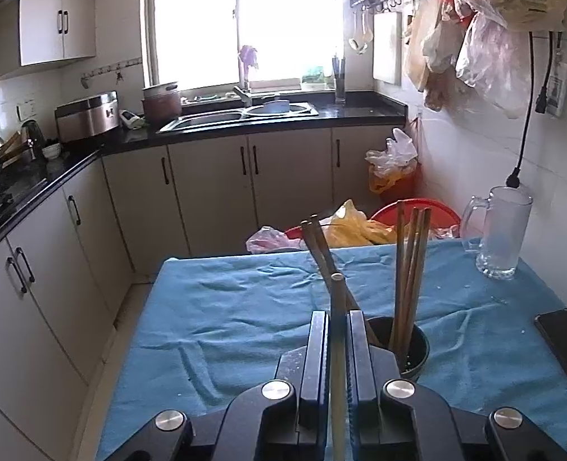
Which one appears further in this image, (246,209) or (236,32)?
(236,32)

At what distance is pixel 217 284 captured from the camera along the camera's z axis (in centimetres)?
59.3

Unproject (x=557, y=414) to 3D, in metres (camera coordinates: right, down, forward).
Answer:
(0.324, 0.232, 0.278)

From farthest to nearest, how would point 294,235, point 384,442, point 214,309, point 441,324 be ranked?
1. point 294,235
2. point 214,309
3. point 441,324
4. point 384,442

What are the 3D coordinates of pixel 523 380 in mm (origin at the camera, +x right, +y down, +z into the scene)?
(303, 200, 338)

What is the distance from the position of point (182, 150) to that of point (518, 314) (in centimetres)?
141.2

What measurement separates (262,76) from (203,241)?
1.03 metres

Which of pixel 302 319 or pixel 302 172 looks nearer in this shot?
pixel 302 319

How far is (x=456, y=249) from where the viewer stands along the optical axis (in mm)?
625

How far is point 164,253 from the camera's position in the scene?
174.2 centimetres

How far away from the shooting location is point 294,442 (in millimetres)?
68

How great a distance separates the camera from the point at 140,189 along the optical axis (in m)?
1.56

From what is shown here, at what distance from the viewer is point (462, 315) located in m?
0.47

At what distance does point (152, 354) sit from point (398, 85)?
1.50 m

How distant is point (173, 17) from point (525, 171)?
202.3 cm

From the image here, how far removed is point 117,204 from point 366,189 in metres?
1.23

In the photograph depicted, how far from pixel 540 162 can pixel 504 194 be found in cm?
21.8

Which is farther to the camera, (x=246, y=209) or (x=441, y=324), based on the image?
(x=246, y=209)

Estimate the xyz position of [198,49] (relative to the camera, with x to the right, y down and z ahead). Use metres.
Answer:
(-0.553, -1.083, 1.850)

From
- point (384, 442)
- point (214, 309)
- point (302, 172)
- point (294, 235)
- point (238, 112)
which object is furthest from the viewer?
point (238, 112)

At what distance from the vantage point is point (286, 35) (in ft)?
5.96

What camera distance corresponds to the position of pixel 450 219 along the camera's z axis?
948mm

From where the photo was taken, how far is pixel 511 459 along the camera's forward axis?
0.150 feet
